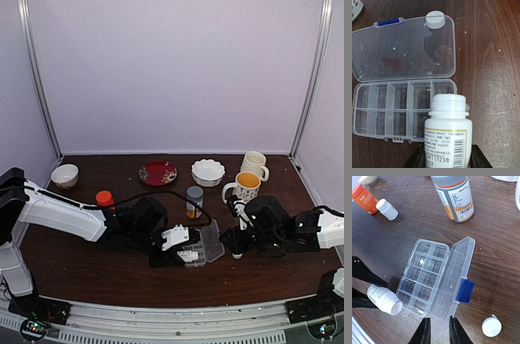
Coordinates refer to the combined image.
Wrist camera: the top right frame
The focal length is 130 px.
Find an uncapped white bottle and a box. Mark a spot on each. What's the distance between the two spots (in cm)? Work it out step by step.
Uncapped white bottle: pixel (448, 140), depth ≈ 7.1 cm
Box: pixel (356, 103), depth ≈ 14.1 cm
Gap across the image ≈ 11.9 cm
Depth gap = 14.1 - 7.1 = 7.0 cm
Straight-line distance = sqrt(gap across the image^2 + depth gap^2) = sqrt(11.9^2 + 7.0^2) = 13.8 cm
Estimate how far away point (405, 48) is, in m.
0.130
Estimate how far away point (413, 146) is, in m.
0.133
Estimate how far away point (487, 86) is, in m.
0.151
